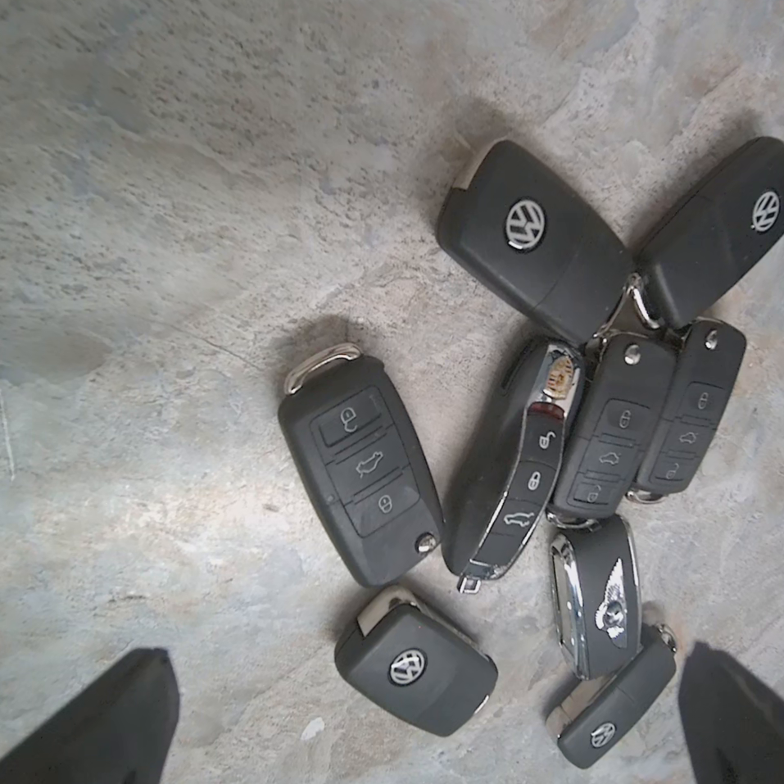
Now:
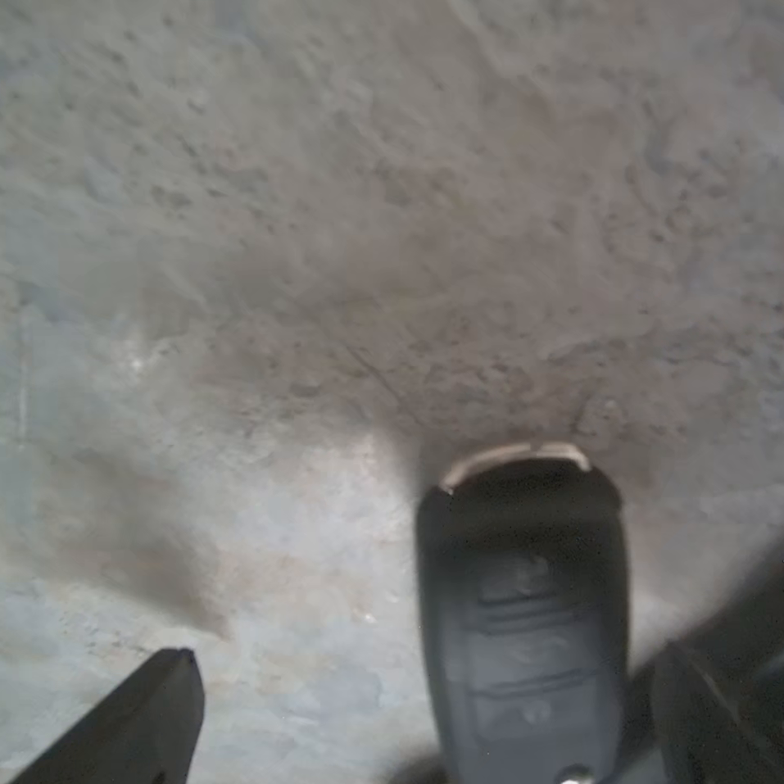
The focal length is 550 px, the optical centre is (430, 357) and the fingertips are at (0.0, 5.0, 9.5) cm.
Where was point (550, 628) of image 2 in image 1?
[370, 446]
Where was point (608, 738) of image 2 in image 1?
[435, 512]
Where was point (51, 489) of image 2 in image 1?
[40, 499]
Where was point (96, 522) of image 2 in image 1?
[76, 511]
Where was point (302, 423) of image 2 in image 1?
[190, 394]
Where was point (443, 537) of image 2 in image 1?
[294, 417]
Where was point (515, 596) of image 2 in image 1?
[344, 434]
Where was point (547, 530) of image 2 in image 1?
[348, 391]
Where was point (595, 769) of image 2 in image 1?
[436, 534]
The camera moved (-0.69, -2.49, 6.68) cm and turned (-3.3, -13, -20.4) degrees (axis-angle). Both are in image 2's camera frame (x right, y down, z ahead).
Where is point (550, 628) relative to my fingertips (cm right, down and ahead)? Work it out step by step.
In image 1: (370, 446)
Lens distortion: small
Corrected for the turn = (370, 446) rotated by (3.3, 13, 20.4) degrees = (471, 410)
Parallax in y = 410 - 628 = -218 px
Pixels from centre = 410 - 357 = 53 px
Depth = (focal length · move down - pixels from centre · move ahead) / parallax = (550 · (-2.49) - 53 · 6.68) / (-218) = (-1369.5 - 354.04) / (-218) = -1723.54 / (-218) = 7.9 cm
Right of the camera ≈ 1.7 cm
Down from the camera ≈ 3.6 cm
From the fingertips = (right, down, depth) - fingertips = (1.7, 3.6, 7.9) - (0.0, 5.0, 9.5) = (1.7, -1.4, -1.6) cm
Between the fingers? no
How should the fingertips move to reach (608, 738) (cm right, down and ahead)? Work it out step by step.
In image 1: (435, 512)
Lens distortion: small
Corrected for the turn = (435, 512) rotated by (3.3, 13, 20.4) degrees = (509, 495)
Parallax in y = 495 - 738 = -243 px
Pixels from centre = 495 - 357 = 138 px
Depth = (focal length · move down - pixels from centre · move ahead) / parallax = (550 · (-2.49) - 138 · 6.68) / (-243) = (-1369.5 - 921.84) / (-243) = -2291.34 / (-243) = 9.4 cm
Right of the camera ≈ 3.1 cm
Down from the camera ≈ 6.1 cm
From the fingertips = (right, down, depth) - fingertips = (3.1, 6.1, 9.4) - (0.0, 5.0, 9.5) = (3.1, 1.1, -0.1) cm
Between the fingers? maybe
